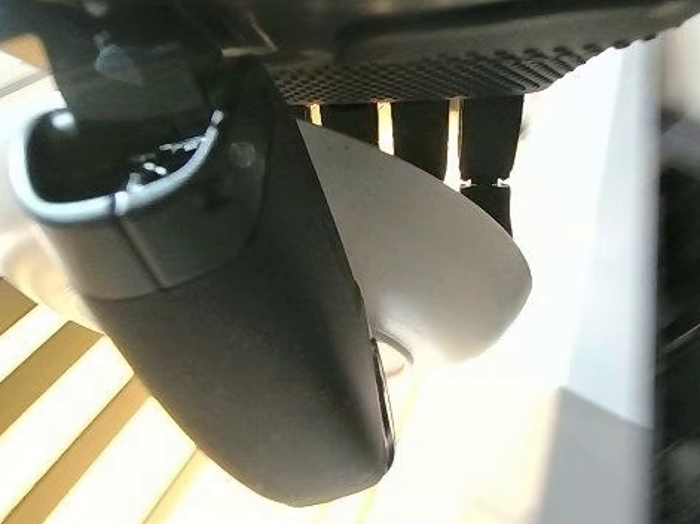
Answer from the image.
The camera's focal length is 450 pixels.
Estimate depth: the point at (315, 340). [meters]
~0.071 m
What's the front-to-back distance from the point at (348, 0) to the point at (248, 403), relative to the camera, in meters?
~0.026 m
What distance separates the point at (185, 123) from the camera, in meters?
~0.054 m
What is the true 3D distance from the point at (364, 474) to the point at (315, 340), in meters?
~0.042 m
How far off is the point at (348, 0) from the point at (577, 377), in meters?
~0.249 m
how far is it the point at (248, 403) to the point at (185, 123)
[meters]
~0.044 m
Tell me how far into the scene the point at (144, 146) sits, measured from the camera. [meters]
~0.054 m
